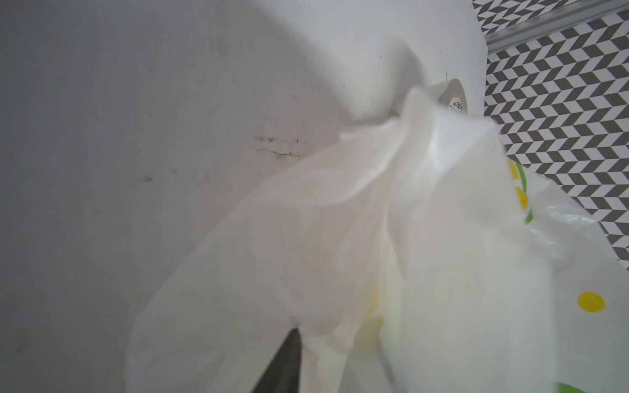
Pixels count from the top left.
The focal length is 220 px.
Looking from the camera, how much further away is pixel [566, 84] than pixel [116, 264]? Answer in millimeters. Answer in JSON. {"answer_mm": 430}
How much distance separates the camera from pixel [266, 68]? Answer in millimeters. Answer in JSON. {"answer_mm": 122}
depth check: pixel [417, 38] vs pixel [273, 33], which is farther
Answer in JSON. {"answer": "pixel [417, 38]"}
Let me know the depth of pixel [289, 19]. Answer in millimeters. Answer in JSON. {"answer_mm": 132}
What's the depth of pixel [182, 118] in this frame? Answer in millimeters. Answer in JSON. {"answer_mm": 94}
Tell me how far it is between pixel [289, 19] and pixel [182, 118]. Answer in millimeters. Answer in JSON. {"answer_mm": 88}
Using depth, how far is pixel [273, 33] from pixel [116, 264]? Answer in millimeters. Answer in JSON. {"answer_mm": 129}
